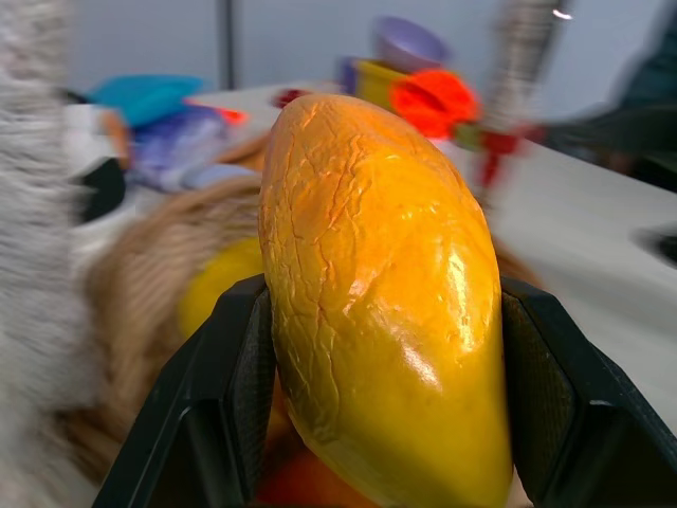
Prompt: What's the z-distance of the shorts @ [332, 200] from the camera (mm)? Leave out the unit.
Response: Can't see any shorts

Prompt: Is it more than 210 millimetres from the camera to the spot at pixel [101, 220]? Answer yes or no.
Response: Yes

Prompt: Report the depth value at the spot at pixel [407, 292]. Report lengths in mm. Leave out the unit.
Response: 69

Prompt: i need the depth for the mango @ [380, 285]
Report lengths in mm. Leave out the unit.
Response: 68

